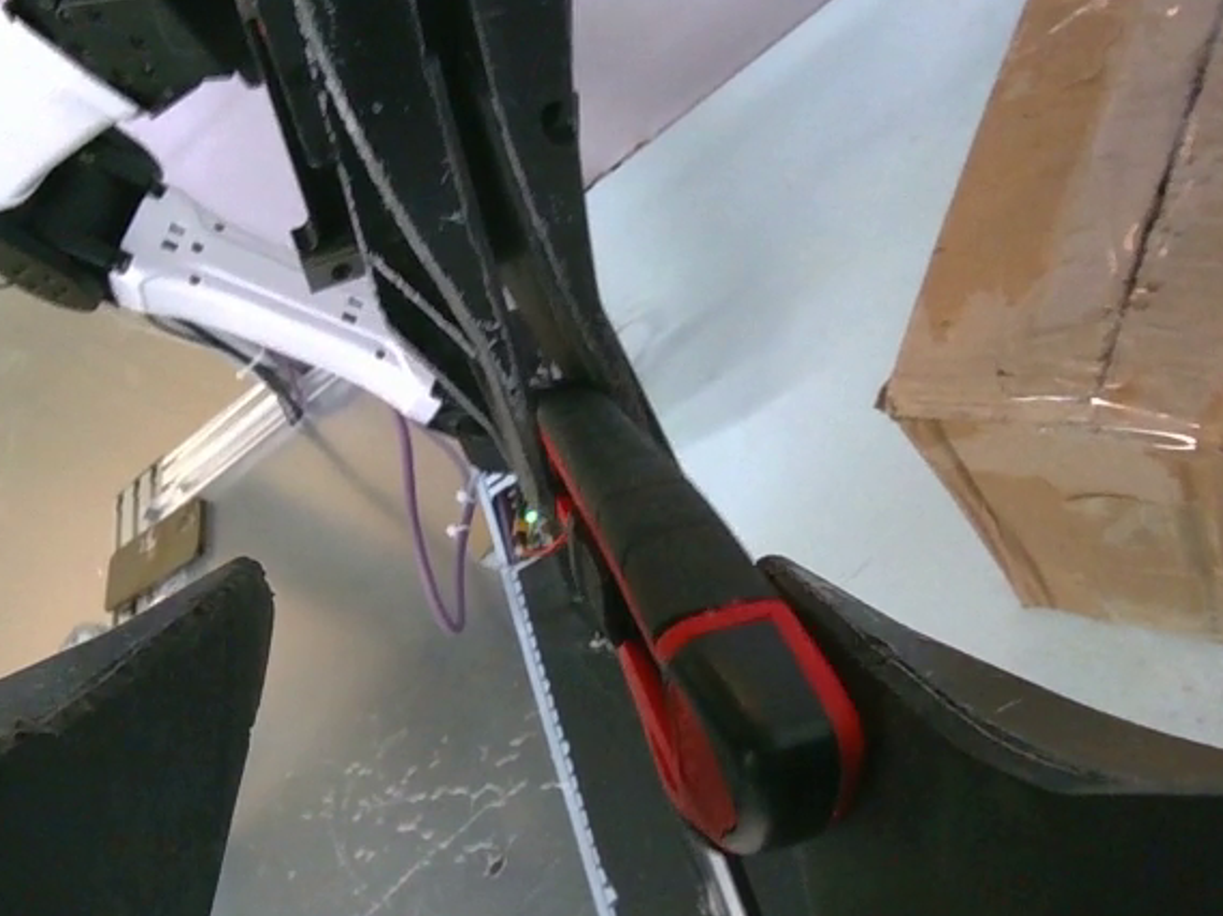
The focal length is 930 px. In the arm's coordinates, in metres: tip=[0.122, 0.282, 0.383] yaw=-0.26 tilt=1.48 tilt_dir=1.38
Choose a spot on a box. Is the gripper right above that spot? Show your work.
Box: at (1150, 392)
Spot straight below the gripper: (1017, 868)
Error right in the image ~ 0.102 m
Error up in the image ~ 0.089 m
Image right, in the arm's axes = (cos(yaw), sin(yaw)) = (cos(-0.26), sin(-0.26)) = (0.966, -0.257)
Image up, in the arm's axes = (-sin(yaw), cos(yaw)) = (0.257, 0.966)
Move = error right * image right + error up * image up = 0.102 * (0.966, -0.257) + 0.089 * (0.257, 0.966) = (0.121, 0.060) m
Goal = tip + move = (0.122, 0.282) + (0.121, 0.060) = (0.243, 0.342) m
Length of the move = sqrt(0.121**2 + 0.060**2) = 0.135 m
Lined up (within 0.02 m)? 0.135 >= 0.02, so no
